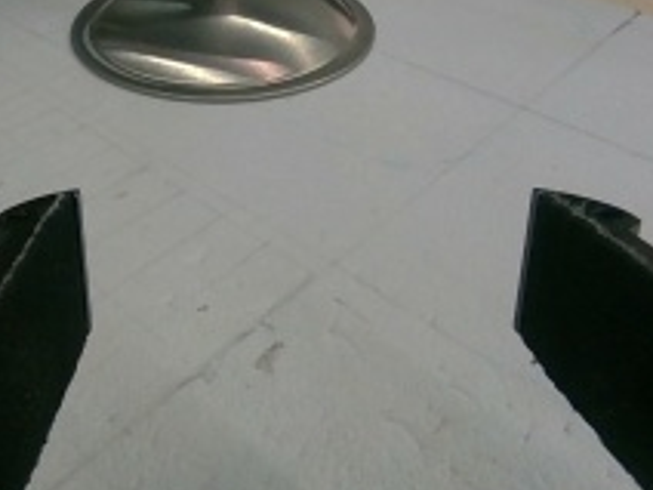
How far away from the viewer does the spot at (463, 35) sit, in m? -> 0.329 m
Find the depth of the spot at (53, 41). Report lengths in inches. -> 11.9 in
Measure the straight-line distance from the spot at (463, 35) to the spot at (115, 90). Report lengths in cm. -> 16.8 cm
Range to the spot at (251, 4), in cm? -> 31.1 cm
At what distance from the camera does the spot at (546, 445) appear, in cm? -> 16.7 cm
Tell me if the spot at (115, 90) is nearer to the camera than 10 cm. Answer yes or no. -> no
